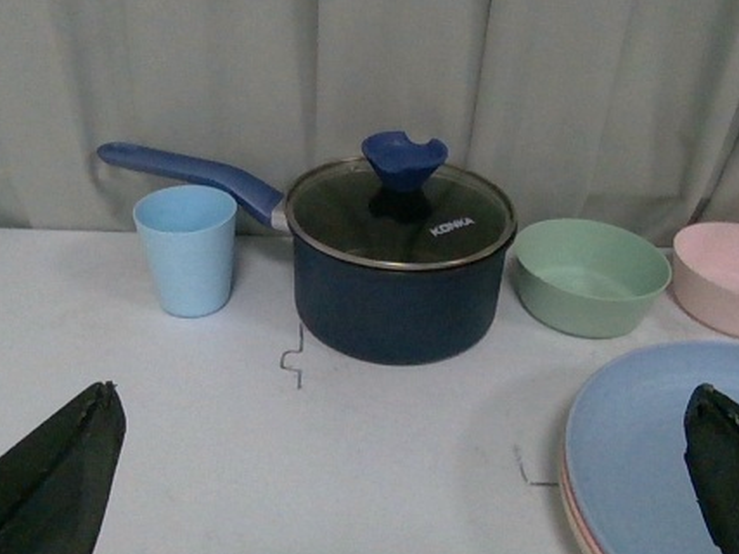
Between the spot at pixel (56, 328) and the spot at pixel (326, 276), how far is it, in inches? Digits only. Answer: 8.6
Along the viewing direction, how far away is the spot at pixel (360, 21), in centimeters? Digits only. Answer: 50.4
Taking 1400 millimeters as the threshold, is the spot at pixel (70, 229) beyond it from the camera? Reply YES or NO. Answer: NO.
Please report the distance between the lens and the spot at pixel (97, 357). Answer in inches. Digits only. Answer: 19.7
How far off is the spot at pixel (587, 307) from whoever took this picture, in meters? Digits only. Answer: 0.521
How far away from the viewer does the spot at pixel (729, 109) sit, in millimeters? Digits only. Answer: 563
